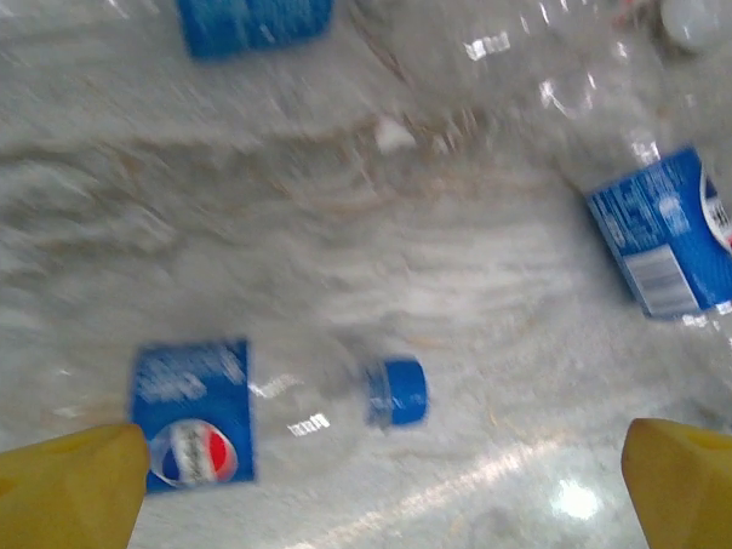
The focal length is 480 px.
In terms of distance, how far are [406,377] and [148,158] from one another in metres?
0.16

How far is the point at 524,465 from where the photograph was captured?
0.25m

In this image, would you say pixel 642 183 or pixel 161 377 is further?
pixel 642 183

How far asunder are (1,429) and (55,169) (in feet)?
0.39

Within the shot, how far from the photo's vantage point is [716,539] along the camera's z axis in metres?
0.07

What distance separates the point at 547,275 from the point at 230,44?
0.20m

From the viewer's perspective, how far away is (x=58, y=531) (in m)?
0.07

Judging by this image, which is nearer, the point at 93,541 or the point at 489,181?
the point at 93,541

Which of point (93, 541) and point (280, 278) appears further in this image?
point (280, 278)

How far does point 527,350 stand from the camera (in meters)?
0.26

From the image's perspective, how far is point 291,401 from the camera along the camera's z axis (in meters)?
0.23

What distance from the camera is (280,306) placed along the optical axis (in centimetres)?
23.5

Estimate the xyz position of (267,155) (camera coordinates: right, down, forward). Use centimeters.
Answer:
(-5.0, -6.1, 24.3)

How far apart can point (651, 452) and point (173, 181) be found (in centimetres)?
22.2

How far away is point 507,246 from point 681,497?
0.647 ft

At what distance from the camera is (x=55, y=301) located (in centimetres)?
21.6

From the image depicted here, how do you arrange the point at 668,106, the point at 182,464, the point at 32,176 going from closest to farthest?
the point at 182,464
the point at 32,176
the point at 668,106

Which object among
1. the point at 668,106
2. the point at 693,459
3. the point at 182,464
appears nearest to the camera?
the point at 693,459

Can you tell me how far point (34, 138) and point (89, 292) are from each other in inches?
3.04

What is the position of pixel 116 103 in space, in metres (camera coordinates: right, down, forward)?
(-0.122, -0.083, 0.232)

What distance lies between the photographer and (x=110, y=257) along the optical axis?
0.22 m

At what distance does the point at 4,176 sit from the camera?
0.22 m

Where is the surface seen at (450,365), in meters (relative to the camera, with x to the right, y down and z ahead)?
(0.044, 0.047, 0.249)
